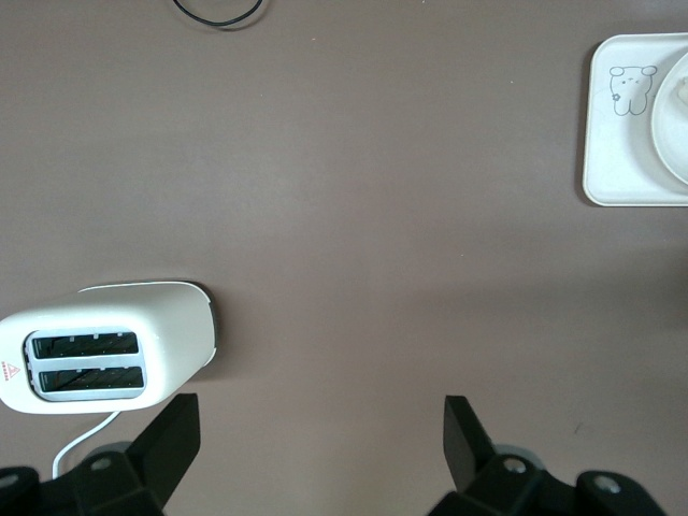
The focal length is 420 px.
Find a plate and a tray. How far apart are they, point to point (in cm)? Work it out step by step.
Plate: at (670, 112), depth: about 55.1 cm
Tray: at (625, 172), depth: about 56.3 cm
Offset in the image plane: about 9.3 cm
Depth offset = 56.3 - 55.1 = 1.2 cm
Distance = sqrt(offset in the image plane^2 + depth offset^2) = sqrt(9.3^2 + 1.2^2) = 9.4 cm
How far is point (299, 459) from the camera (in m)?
0.655
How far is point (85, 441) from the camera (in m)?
0.674
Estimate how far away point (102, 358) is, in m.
0.493
